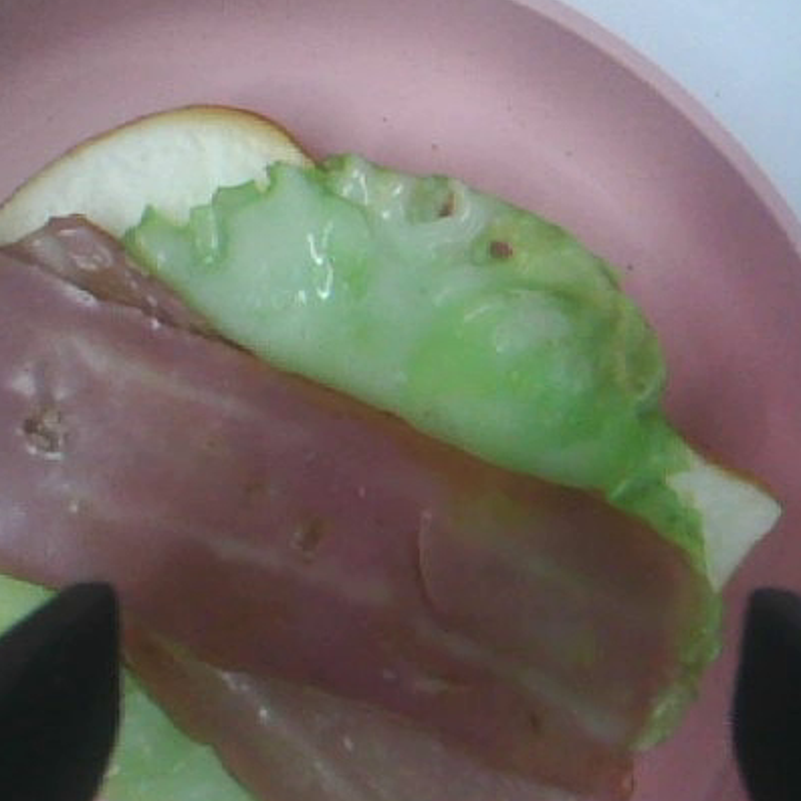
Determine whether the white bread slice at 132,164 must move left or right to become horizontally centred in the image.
right
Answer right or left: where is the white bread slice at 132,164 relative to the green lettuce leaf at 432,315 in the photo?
left
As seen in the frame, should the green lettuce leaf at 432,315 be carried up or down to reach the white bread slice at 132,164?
up
